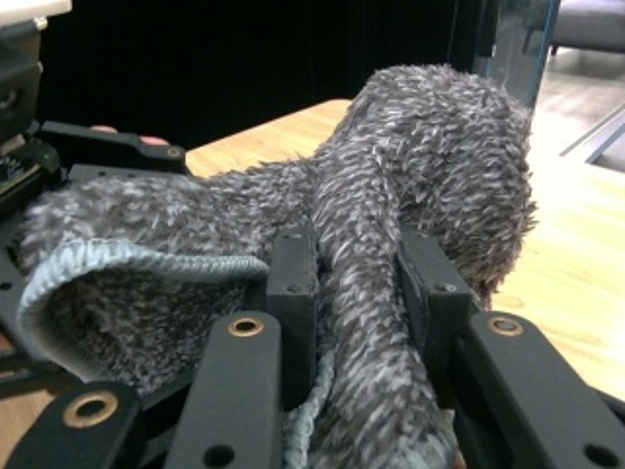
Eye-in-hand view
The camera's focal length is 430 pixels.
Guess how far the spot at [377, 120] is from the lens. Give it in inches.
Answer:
4.3 inches.
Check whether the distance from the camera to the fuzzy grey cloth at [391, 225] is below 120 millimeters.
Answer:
Yes.
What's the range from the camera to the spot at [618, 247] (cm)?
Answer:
33.1 centimeters.
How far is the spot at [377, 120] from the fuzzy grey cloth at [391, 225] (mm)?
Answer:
34 millimeters.
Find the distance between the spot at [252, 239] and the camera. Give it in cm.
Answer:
10.2 centimeters.
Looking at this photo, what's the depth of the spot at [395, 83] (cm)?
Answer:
11.8 centimeters.
